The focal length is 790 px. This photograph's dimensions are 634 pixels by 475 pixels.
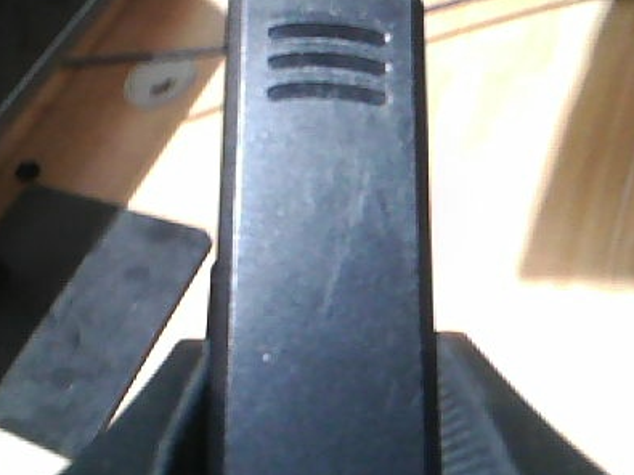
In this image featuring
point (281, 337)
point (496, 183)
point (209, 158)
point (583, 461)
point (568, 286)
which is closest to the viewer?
point (583, 461)

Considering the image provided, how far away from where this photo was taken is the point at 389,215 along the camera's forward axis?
0.366 ft

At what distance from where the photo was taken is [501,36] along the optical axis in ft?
1.98

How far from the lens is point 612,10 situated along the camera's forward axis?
1.903ft

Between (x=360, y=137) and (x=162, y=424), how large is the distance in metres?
0.05

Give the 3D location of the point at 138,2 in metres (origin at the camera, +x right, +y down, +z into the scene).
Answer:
(-0.177, -0.234, 0.778)

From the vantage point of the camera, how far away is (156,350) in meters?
0.52

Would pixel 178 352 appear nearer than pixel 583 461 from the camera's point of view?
No

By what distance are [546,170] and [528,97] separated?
7.2 centimetres

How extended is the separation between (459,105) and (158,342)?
0.889 feet

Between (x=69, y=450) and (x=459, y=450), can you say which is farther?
(x=69, y=450)

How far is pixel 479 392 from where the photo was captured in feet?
0.32

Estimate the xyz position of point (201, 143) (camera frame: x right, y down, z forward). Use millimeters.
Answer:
(-93, -75, 631)

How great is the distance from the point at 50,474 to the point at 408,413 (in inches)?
17.55

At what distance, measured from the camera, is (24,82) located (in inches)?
16.83

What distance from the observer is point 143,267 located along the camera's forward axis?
0.56 metres

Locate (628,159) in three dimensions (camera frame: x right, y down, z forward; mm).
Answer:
(198, -50, 501)

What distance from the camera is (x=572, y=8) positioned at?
59.4 centimetres

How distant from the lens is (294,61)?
117mm

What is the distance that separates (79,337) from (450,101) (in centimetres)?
31.1

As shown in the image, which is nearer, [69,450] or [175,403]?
[175,403]

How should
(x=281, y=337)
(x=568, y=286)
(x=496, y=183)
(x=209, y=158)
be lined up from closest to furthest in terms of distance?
(x=281, y=337) → (x=568, y=286) → (x=496, y=183) → (x=209, y=158)

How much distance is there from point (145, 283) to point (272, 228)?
0.46 meters
